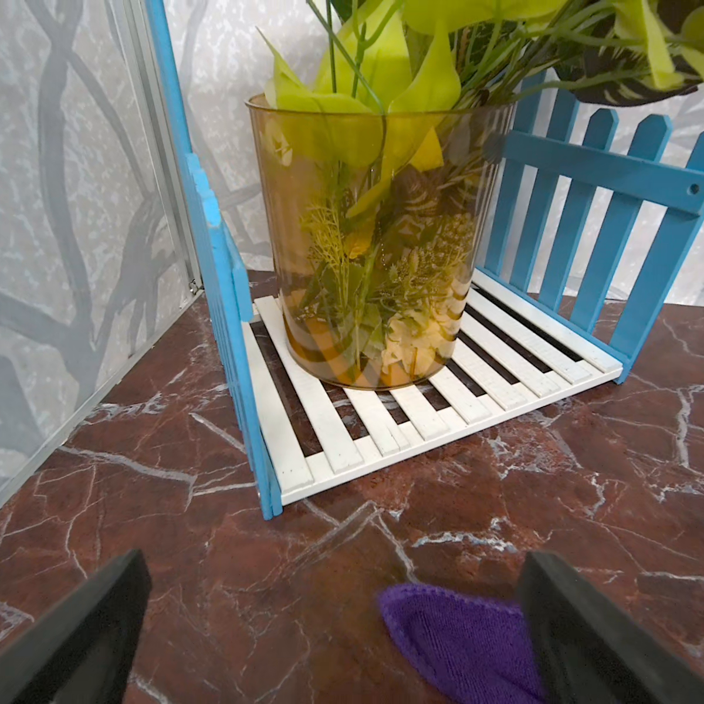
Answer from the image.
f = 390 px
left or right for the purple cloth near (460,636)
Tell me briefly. Right, I think.
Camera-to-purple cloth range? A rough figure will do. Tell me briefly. Depth: 7 inches.
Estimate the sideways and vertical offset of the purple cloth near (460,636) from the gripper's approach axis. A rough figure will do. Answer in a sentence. Go 2 inches right and 4 inches down.
